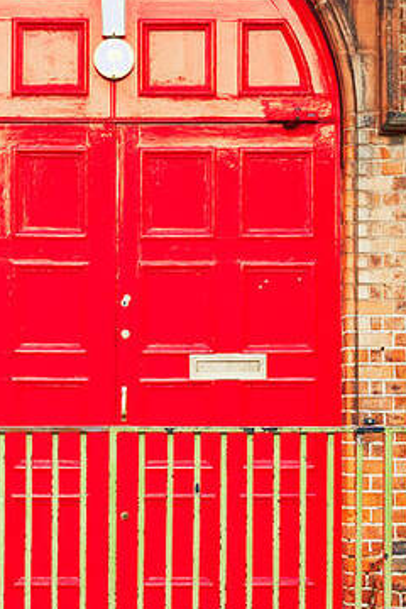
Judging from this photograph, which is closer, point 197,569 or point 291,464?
point 197,569

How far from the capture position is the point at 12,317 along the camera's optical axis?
8.49 metres

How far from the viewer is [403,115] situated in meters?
8.33

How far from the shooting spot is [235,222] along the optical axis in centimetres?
861

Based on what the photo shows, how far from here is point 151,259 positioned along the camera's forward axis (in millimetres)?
8549

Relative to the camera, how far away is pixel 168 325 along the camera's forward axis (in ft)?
28.1

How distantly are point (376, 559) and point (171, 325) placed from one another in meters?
1.64

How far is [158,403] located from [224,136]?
1509 millimetres

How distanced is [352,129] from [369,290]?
0.87m

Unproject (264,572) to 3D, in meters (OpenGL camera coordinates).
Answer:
(0.33, -1.44, -8.46)

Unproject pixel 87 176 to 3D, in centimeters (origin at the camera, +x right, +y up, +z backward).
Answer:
(-63, 70, -855)

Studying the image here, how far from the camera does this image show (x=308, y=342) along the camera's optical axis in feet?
28.2

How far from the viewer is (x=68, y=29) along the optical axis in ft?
28.2

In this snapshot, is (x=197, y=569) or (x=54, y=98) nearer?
(x=197, y=569)

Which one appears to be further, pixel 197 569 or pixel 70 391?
pixel 70 391

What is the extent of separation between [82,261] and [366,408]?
1715 mm

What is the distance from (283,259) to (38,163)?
1.44 metres

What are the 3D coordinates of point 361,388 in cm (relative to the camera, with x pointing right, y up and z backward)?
(83, -44, -835)

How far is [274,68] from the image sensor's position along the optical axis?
8.69m

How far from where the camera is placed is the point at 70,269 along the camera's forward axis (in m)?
8.51

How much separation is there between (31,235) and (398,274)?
1.98 meters
